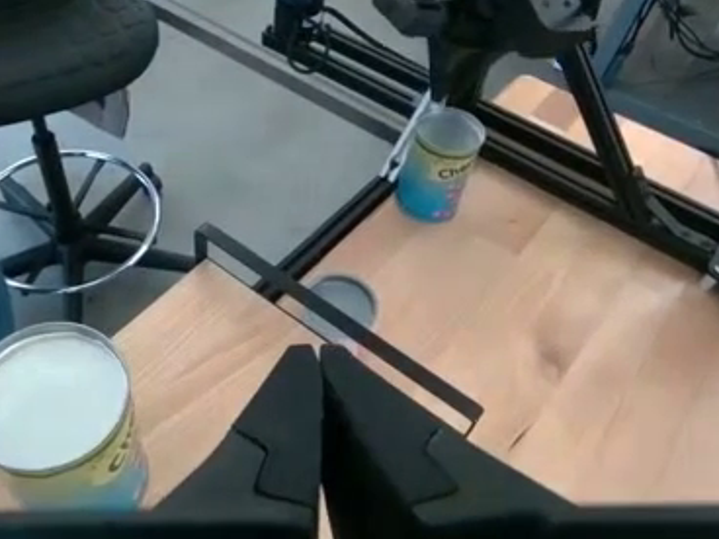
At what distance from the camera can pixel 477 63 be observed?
1.825ft

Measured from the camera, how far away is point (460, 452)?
0.234 ft

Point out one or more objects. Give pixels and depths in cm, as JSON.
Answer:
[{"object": "black swivel chair", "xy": [24, 40], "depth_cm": 94.8}]

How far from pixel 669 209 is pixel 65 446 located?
67.1 centimetres

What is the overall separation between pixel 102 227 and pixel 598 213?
113.4 centimetres

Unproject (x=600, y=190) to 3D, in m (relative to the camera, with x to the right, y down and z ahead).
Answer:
(0.253, -0.085, 0.723)

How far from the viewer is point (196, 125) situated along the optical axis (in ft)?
6.178

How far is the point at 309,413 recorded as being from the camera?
79mm

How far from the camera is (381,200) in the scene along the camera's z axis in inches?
27.32

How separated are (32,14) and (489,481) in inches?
45.98

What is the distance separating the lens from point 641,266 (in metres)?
0.685

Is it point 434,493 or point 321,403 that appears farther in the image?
point 321,403

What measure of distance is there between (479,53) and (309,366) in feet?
1.629

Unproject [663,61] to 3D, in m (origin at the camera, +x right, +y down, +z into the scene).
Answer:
(1.022, -0.713, 2.342)

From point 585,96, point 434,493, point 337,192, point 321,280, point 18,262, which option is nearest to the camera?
point 434,493

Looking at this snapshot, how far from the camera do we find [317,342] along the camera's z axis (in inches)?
15.28

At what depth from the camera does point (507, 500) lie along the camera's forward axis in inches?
2.42
